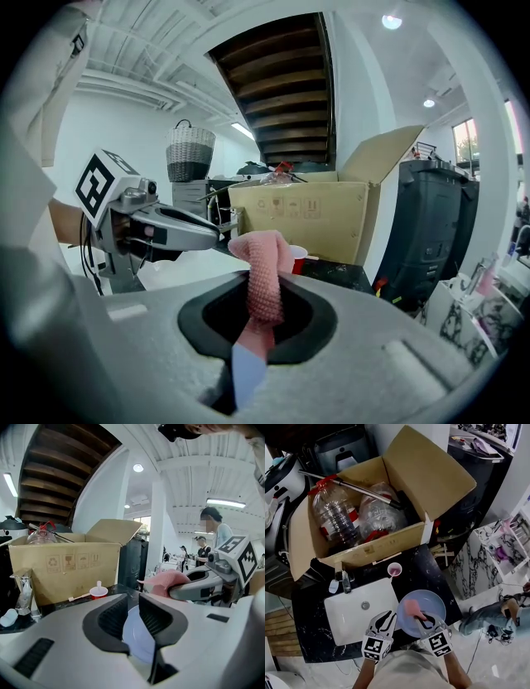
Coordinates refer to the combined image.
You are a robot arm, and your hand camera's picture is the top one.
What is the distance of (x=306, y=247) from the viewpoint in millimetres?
436

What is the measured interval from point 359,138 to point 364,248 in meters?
0.795

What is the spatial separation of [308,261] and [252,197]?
31.7 cm

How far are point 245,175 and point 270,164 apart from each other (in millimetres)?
1280

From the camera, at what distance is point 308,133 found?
5.650ft

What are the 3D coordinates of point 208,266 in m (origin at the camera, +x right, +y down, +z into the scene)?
(-0.192, 0.199, 0.398)

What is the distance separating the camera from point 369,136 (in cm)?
54.2

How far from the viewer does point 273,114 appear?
5.321ft

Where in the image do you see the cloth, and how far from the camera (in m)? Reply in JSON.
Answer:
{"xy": [265, 274], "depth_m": 0.079}

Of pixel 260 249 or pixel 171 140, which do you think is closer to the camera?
pixel 260 249

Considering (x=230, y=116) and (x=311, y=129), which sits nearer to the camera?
(x=311, y=129)

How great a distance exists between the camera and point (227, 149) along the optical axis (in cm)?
306.2

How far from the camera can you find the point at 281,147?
2.155 metres

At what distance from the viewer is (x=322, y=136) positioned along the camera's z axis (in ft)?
5.514

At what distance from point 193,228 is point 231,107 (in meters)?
2.960

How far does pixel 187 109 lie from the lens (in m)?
1.914

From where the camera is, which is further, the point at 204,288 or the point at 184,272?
the point at 184,272

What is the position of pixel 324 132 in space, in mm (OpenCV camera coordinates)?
(916, -1167, 1621)
